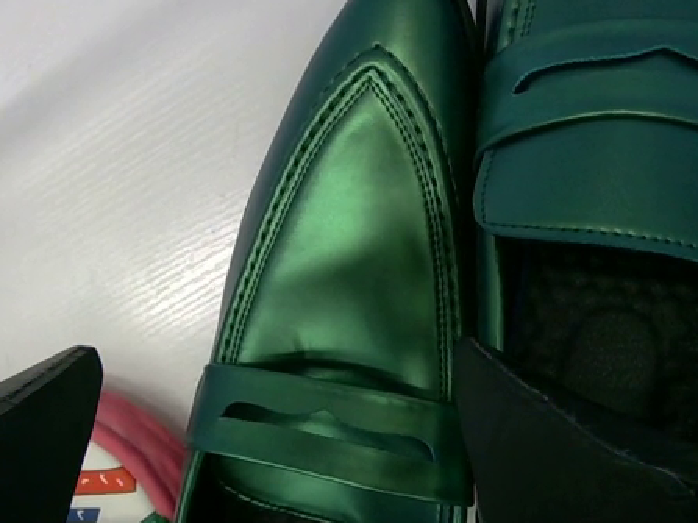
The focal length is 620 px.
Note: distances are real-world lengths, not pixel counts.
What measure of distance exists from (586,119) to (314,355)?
10.7 centimetres

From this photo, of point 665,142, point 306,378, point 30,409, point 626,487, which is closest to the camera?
point 626,487

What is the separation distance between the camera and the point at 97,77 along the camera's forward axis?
10.44 inches

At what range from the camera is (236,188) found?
25.9cm

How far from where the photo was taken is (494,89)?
174 millimetres

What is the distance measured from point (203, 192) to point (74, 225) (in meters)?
0.067

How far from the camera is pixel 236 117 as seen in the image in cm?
25.6

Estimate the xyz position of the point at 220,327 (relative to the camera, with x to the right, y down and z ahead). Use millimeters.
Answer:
(-46, 24, 220)

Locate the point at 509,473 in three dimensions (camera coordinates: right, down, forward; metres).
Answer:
(0.029, 0.038, 0.112)

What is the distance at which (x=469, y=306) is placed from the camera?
19.5 cm

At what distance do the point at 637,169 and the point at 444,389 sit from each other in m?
0.084

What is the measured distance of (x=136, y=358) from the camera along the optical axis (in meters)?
0.277

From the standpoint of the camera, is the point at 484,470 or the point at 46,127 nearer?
the point at 484,470

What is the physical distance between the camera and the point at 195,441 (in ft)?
0.654

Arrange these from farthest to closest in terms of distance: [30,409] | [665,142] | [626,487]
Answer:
1. [665,142]
2. [30,409]
3. [626,487]

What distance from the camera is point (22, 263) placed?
28.3 cm

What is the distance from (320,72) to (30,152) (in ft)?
0.521

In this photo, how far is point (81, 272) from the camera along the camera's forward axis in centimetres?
27.7

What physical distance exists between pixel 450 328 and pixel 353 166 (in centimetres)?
5.9

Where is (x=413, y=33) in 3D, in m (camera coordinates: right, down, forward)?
(0.019, -0.068, 0.187)

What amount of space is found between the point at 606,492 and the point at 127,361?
24.2 cm

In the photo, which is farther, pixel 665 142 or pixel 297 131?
pixel 297 131
